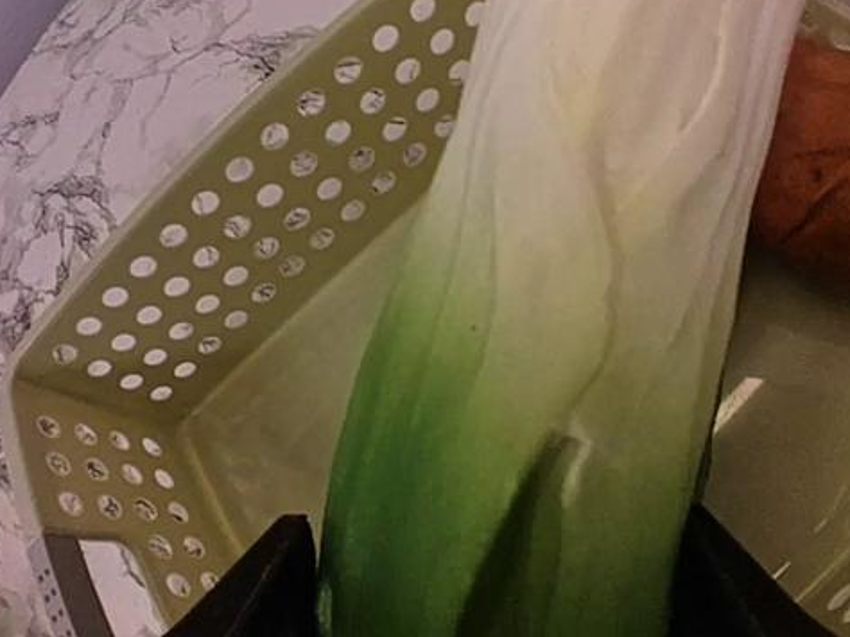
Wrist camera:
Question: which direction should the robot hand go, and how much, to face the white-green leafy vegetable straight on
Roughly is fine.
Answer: About 1 cm right and 4 cm up.

